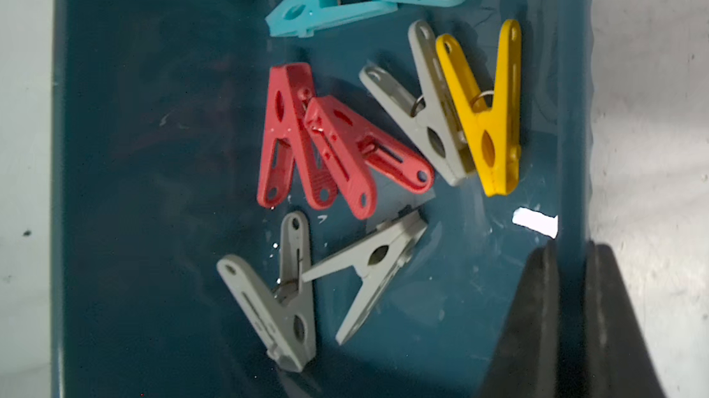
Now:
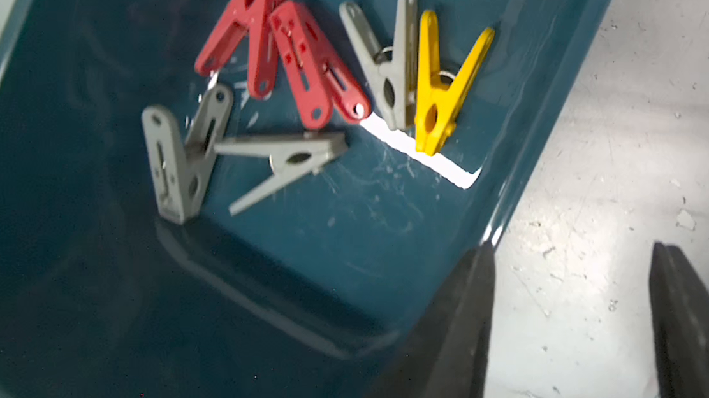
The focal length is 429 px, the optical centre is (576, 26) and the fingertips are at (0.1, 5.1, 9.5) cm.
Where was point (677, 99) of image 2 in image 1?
[696, 161]
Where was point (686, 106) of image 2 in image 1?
[708, 165]
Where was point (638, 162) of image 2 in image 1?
[683, 242]
